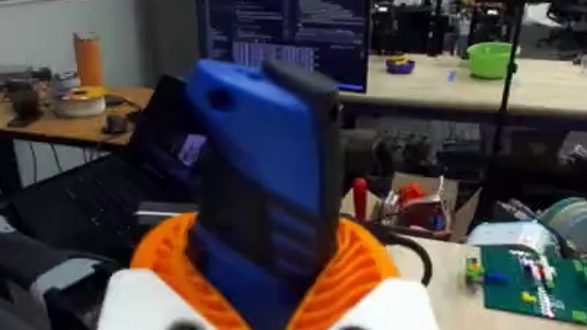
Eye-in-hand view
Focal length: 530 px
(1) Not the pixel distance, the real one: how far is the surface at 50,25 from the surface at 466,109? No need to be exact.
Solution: 215 centimetres
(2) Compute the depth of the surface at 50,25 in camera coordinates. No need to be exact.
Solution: 280 centimetres
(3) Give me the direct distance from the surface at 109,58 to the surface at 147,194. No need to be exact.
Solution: 251 centimetres
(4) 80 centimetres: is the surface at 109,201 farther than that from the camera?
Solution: Yes
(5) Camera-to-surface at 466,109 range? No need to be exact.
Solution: 206 centimetres
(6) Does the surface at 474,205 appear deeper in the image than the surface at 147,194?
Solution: Yes
